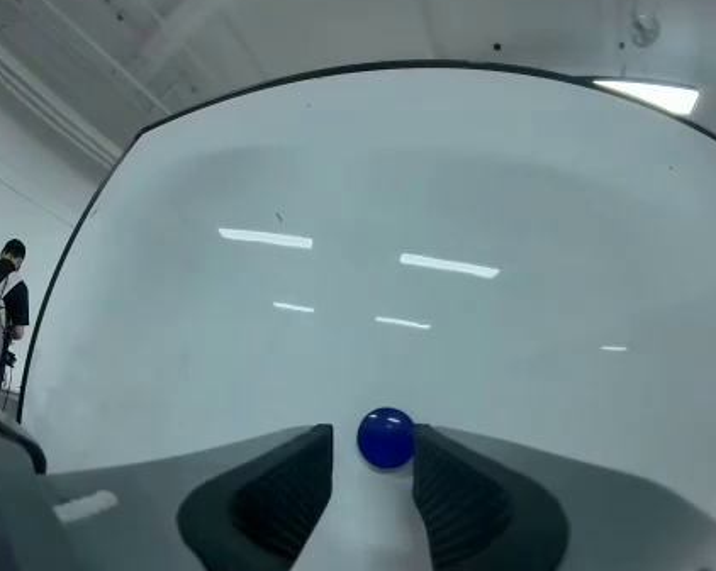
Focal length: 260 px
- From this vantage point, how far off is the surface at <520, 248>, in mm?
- Somewhere near 146 mm.
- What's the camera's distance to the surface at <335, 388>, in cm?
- That's 13.2 cm.
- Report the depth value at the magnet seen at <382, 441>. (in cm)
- Depth: 11.0 cm.
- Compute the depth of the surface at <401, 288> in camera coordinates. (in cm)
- 14.9 cm or so.
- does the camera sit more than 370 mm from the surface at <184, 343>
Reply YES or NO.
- NO.
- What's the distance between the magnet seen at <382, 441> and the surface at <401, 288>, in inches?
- About 3.3 in, straight-line.
